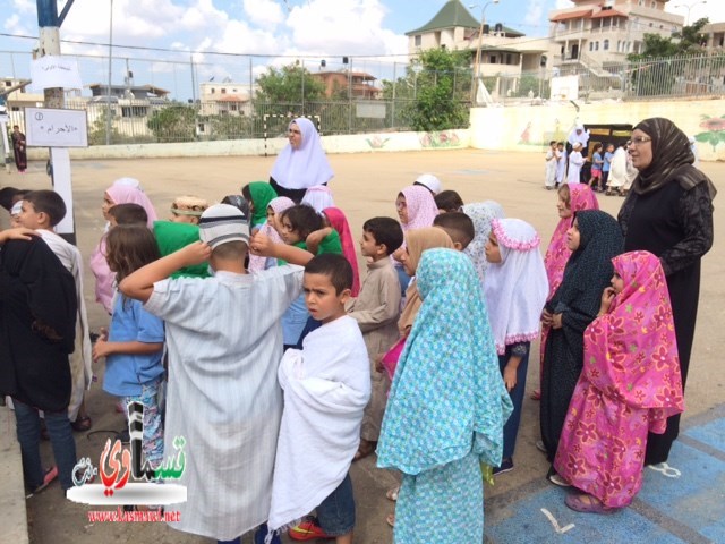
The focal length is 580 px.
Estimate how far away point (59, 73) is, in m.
4.109
